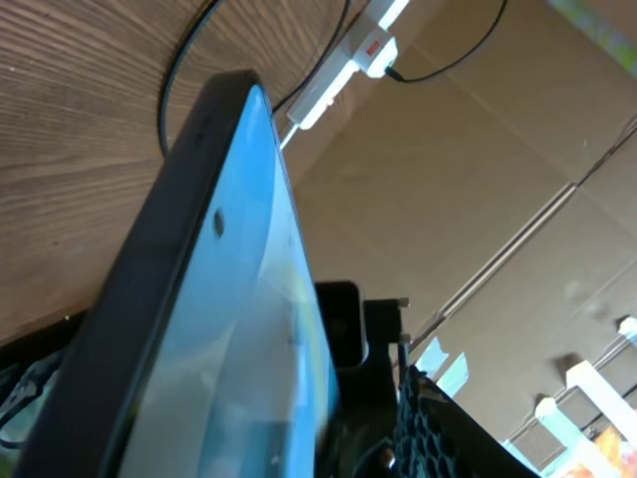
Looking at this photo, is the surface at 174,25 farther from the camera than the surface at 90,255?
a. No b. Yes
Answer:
a. No
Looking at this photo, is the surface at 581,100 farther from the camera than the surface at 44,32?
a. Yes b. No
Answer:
a. Yes
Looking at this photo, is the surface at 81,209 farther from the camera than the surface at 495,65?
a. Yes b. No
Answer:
b. No
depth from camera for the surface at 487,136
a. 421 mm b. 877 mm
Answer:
b. 877 mm
